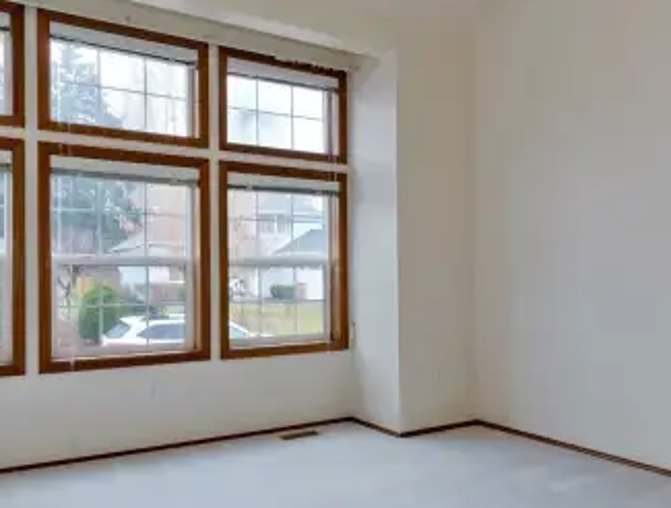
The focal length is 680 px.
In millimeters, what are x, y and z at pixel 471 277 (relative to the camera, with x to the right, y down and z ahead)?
(997, 176, 4945)

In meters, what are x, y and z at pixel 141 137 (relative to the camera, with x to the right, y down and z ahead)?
(-1.19, -0.71, 4.25)

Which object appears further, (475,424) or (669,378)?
(475,424)

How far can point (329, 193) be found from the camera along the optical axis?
16.5 feet

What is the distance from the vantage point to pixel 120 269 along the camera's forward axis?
167 inches

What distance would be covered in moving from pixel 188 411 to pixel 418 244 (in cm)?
188

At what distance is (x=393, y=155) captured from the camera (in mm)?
4627

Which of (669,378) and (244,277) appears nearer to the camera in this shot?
(669,378)

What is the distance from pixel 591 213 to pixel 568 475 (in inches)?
60.6

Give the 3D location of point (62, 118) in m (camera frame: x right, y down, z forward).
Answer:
(-1.58, -0.78, 4.03)

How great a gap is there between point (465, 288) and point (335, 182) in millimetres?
1222

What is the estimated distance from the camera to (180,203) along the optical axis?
448cm

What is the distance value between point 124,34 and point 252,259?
1624mm

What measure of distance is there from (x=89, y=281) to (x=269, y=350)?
1.27m

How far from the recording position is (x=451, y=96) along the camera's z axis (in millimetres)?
4868

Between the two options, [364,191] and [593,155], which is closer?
[593,155]

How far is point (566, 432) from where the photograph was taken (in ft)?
13.9

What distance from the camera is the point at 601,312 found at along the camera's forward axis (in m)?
4.02

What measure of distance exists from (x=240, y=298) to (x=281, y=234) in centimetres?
55

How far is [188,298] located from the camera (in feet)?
14.7

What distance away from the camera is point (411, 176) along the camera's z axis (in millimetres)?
4670
